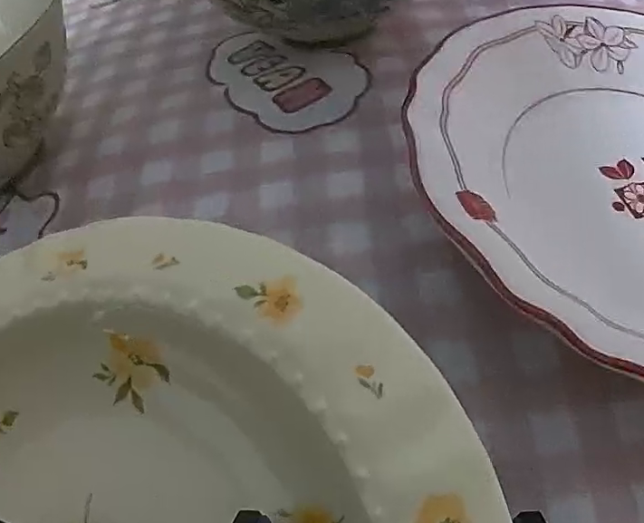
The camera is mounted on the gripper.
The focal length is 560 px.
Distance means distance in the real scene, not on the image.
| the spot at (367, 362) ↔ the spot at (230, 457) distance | 4 cm |
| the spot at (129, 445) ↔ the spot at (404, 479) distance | 7 cm |
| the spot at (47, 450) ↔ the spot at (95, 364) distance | 3 cm |
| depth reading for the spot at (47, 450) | 13 cm |
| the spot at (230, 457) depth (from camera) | 12 cm |
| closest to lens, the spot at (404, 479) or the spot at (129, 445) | the spot at (404, 479) |
